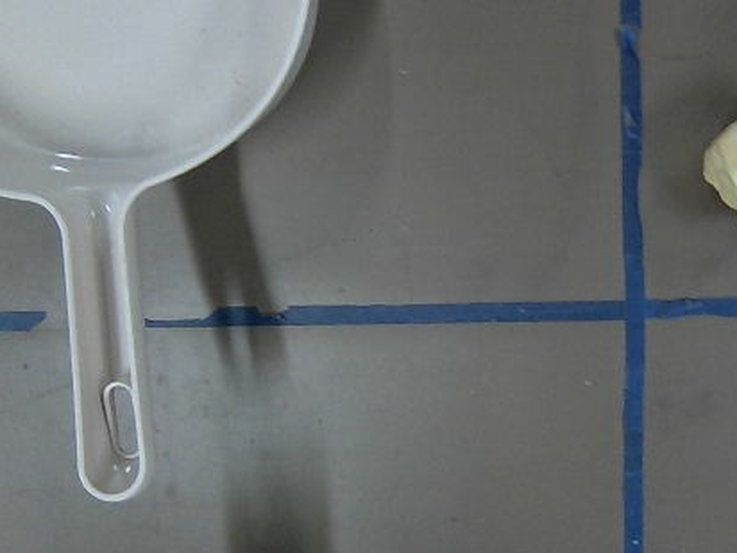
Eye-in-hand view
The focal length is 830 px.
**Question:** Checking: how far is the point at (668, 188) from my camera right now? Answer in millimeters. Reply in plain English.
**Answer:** The camera sees the point at (668, 188) at a depth of 398 mm.

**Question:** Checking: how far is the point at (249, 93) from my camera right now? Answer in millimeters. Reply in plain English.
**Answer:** The camera sees the point at (249, 93) at a depth of 414 mm.

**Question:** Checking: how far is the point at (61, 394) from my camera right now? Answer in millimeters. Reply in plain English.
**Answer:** The camera sees the point at (61, 394) at a depth of 450 mm.

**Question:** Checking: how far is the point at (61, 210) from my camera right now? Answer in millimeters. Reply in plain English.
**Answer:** The camera sees the point at (61, 210) at a depth of 365 mm.

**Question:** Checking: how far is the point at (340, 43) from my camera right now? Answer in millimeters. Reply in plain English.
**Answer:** The camera sees the point at (340, 43) at a depth of 408 mm.

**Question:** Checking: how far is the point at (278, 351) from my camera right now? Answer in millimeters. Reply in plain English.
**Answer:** The camera sees the point at (278, 351) at a depth of 432 mm.

